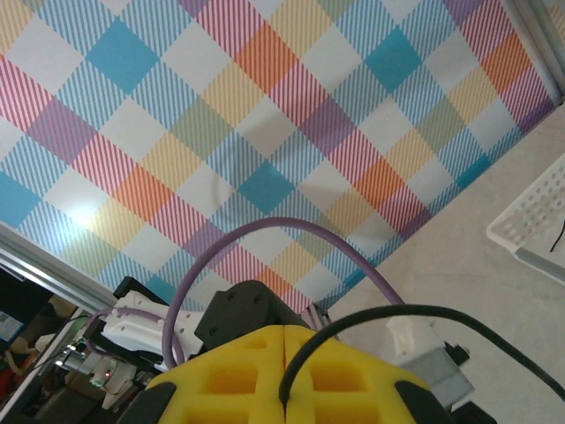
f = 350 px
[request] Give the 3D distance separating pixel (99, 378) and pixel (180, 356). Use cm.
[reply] Approximately 118.5 cm.
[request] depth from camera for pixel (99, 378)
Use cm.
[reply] Approximately 126.5 cm.
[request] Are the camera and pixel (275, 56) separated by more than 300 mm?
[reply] Yes.
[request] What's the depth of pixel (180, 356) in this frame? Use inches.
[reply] Approximately 13.2 in.
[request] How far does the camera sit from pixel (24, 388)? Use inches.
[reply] Approximately 29.3 in.
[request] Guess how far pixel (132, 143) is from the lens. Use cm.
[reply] Approximately 64.6 cm.
